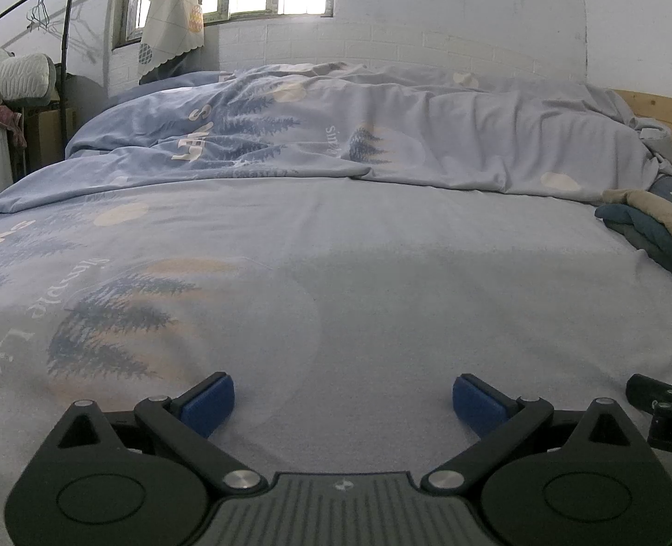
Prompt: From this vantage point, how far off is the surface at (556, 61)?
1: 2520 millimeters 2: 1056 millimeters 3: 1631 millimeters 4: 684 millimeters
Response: 2

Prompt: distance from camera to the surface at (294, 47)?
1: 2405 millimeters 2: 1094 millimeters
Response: 2

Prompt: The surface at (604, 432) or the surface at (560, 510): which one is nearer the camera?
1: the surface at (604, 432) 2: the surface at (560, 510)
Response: 2

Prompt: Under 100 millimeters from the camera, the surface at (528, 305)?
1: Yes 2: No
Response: 2

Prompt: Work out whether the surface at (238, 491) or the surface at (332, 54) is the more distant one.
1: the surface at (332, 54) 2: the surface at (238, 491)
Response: 1

